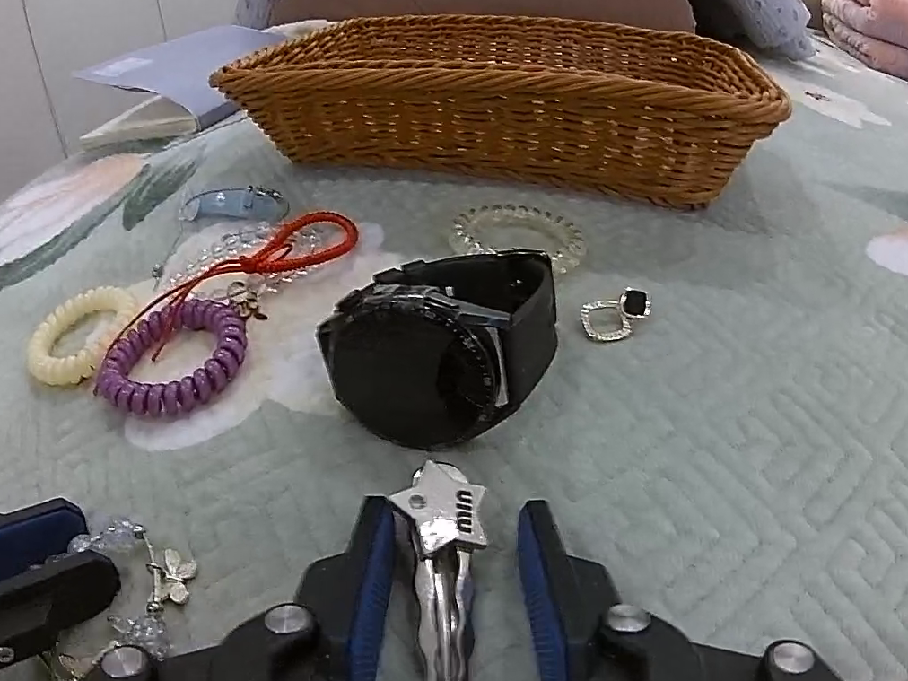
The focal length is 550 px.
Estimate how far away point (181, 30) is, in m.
1.167
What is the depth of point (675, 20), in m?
0.560
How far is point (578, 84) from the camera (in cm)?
18.8
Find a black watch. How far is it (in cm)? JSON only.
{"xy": [436, 350], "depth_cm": 13.0}
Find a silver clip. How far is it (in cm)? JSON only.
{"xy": [440, 504], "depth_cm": 12.1}
